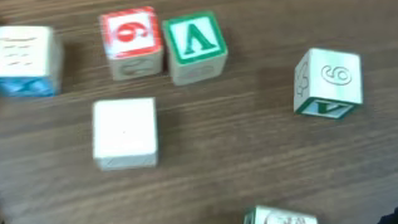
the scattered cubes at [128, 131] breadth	3 cm
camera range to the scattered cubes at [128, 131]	21 cm
